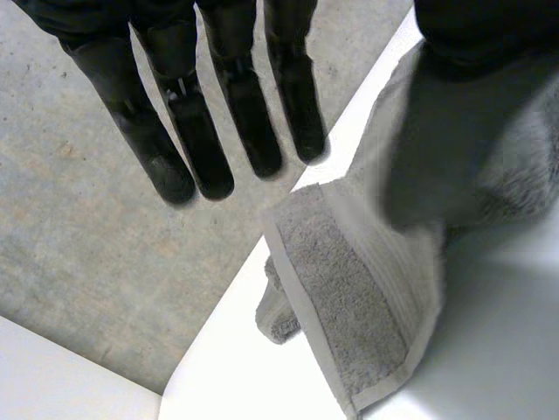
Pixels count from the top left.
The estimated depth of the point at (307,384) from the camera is 26.6 cm.
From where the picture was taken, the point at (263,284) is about 51.5 cm away.
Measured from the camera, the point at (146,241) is 68.8 cm away.
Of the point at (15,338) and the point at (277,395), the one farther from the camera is the point at (15,338).
